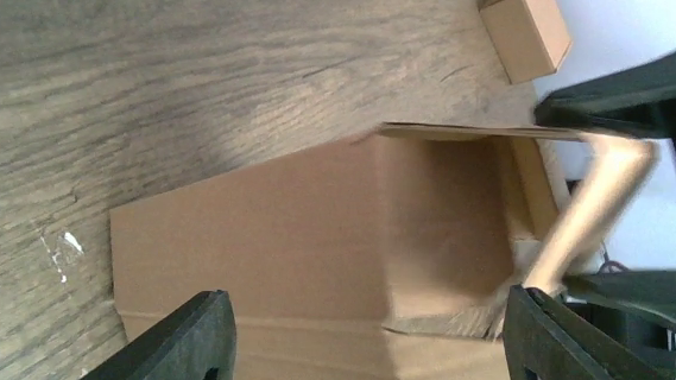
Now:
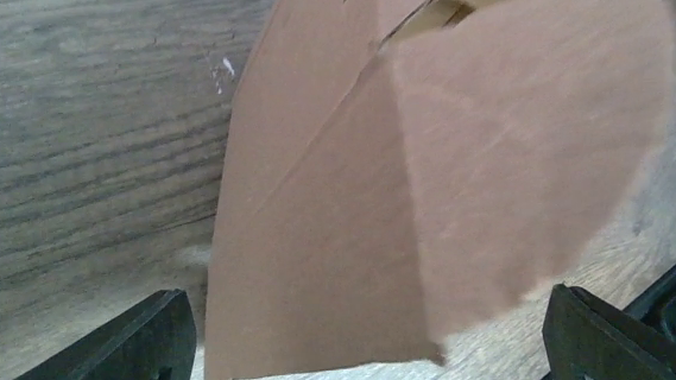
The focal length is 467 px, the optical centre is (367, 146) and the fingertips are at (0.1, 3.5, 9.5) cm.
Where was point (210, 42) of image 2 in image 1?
[45, 214]
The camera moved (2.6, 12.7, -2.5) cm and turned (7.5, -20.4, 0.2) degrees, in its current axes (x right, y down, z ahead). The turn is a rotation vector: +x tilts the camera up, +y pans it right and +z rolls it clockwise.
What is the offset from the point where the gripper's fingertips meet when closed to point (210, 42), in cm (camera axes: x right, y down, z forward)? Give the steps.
Match in image 1: (45, 214)
Lens distortion: small
Corrected for the turn = (45, 214) rotated by (-7.5, 20.4, -0.2) degrees = (245, 264)
Shift in y = 264 - 42 = 222 px
Pixels from centre = 264 - 146 = 118 px
Depth = (focal length * move down - pixels from centre * move ahead) / shift = (467 * 12.7 - 118 * (-2.5)) / 222 = (5930.9 - (-295)) / 222 = 6225.9 / 222 = 28.0 cm
Right of the camera = (x - centre x) * depth / focal length = (210 - 367) * 28.0 / 467 = -9.4 cm
Down from the camera = (y - centre y) * depth / focal length = (42 - 146) * 28.0 / 467 = -6.2 cm
Offset = (right, down, depth) - fingertips = (-9.4, -6.2, 28.0) - (0.1, 3.5, 9.5) = (-9.5, -9.7, 18.5) cm
Between the fingers? no
